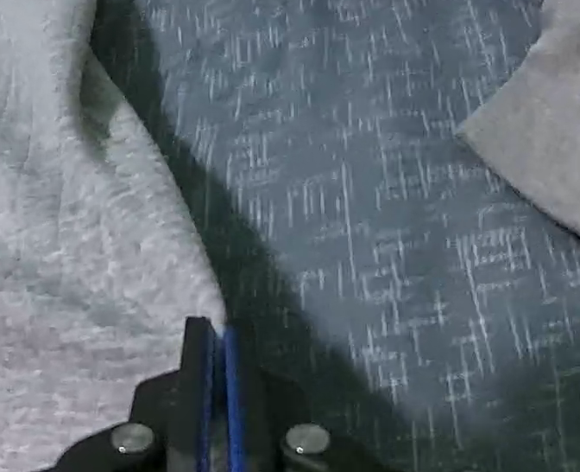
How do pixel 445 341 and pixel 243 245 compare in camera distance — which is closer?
pixel 445 341

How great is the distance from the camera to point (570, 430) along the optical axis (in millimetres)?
136

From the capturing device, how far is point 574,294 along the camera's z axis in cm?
15.2

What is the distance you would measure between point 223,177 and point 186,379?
0.107m

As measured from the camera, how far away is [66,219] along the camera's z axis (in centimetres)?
19.0

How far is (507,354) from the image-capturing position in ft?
0.493

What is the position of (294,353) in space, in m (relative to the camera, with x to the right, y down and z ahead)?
(0.002, 0.037, 0.166)

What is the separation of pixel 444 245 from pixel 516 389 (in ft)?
0.170

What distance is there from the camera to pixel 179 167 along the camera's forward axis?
0.207 metres

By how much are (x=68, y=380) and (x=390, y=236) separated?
11.7 cm

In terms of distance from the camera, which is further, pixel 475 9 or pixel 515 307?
pixel 475 9

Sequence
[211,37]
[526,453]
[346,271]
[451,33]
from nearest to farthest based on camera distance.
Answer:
[526,453], [346,271], [451,33], [211,37]

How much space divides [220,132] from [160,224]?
0.177 ft

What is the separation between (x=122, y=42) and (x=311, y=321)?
0.550 feet

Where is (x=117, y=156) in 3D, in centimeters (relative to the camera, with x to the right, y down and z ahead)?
(-6.5, -3.0, 19.4)

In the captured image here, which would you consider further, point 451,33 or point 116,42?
point 116,42

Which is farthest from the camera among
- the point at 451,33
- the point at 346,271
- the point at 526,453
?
the point at 451,33

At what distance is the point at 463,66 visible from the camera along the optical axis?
0.192 meters

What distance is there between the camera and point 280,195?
19.1 cm

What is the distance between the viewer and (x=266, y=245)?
18.4 cm

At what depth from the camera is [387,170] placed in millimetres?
183

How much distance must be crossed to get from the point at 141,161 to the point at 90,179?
2.2cm

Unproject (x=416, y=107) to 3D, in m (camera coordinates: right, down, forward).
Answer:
(0.048, -0.047, 0.190)
